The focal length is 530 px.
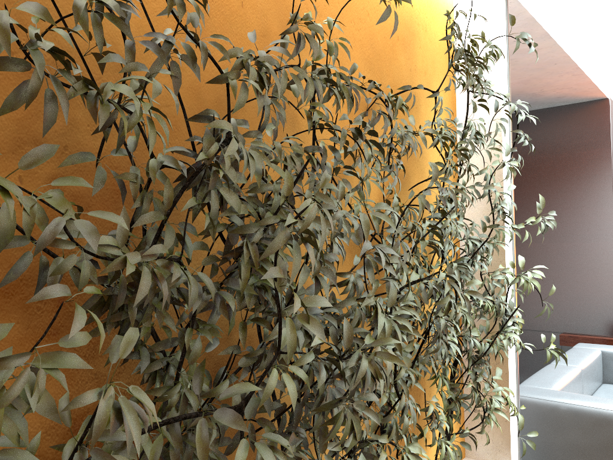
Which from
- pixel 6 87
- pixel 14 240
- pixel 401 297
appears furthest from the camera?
pixel 401 297

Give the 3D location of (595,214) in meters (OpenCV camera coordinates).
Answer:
(2.94, -0.15, 5.39)

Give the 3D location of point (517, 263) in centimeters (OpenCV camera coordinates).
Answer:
(233, 37, 587)

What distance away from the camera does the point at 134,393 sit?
31.6 inches

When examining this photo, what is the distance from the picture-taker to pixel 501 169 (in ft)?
9.27

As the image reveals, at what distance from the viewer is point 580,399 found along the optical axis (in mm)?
3057

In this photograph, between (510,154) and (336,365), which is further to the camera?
(510,154)

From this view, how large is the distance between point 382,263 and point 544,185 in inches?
195

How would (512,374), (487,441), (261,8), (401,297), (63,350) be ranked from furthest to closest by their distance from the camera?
(512,374) → (487,441) → (261,8) → (401,297) → (63,350)

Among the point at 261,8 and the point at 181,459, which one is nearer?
the point at 181,459

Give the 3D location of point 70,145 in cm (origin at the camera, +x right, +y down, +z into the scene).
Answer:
(-55, -20, 124)

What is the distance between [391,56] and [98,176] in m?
1.70

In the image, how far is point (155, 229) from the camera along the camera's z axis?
118 centimetres

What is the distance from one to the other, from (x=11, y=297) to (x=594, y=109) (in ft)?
18.8

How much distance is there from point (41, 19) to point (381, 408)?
59.1 inches

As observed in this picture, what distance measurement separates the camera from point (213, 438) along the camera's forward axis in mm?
1184

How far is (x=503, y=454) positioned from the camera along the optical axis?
281 cm

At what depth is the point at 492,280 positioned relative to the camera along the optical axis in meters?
2.57

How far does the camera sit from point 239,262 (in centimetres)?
121

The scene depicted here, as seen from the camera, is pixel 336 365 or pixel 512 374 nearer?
pixel 336 365

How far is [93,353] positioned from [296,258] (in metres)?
0.59

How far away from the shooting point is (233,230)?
121cm

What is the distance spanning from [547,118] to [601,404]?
3600mm
